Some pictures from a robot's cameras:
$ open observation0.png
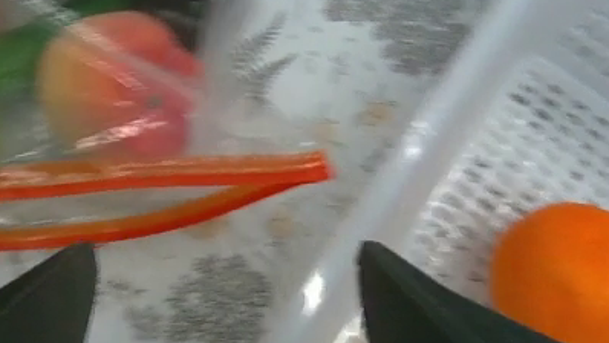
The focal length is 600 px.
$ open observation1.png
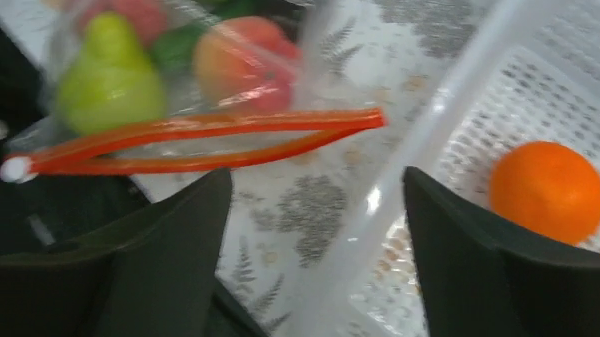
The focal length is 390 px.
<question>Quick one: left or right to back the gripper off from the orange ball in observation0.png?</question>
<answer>left</answer>
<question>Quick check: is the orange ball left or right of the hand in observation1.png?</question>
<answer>right</answer>
